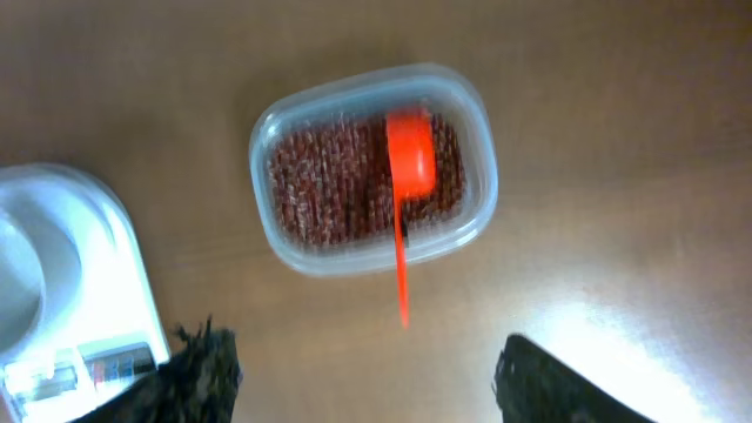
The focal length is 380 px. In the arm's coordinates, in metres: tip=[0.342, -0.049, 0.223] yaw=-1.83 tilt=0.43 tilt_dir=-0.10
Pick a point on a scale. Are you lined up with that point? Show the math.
Scale: at (85, 358)
Going straight down, the gripper lands at: (390, 261)
Gap right in the image ≈ -0.266 m
Gap up in the image ≈ -0.098 m
Image right, in the arm's axes = (cos(yaw), sin(yaw)) = (cos(-1.83), sin(-1.83)) = (-0.256, -0.967)
Image up, in the arm's axes = (-sin(yaw), cos(yaw)) = (0.967, -0.256)
Move = gap right · image right + gap up · image up = -0.266 · (-0.256, -0.967) + (-0.098) · (0.967, -0.256) = (-0.027, 0.282) m
Target = tip + move = (0.342, -0.049) + (-0.027, 0.282) = (0.315, 0.233) m
Distance to move = √((-0.027)² + 0.282²) = 0.283 m
Lined up (within 0.02 m)? 0.283 ≥ 0.02, so no
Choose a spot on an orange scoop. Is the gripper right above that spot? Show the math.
Orange scoop: at (408, 123)
Going straight down, the gripper lands at: (390, 261)
Gap right in the image ≈ 0.011 m
Gap up in the image ≈ 0.091 m
Image right, in the arm's axes = (cos(yaw), sin(yaw)) = (cos(-1.83), sin(-1.83)) = (-0.256, -0.967)
Image up, in the arm's axes = (-sin(yaw), cos(yaw)) = (0.967, -0.256)
Move = gap right · image right + gap up · image up = 0.011 · (-0.256, -0.967) + 0.091 · (0.967, -0.256) = (0.085, -0.034) m
Target = tip + move = (0.342, -0.049) + (0.085, -0.034) = (0.427, -0.083) m
Distance to move = √(0.085² + (-0.034)²) = 0.092 m
Lined up (within 0.02 m)? 0.092 ≥ 0.02, so no
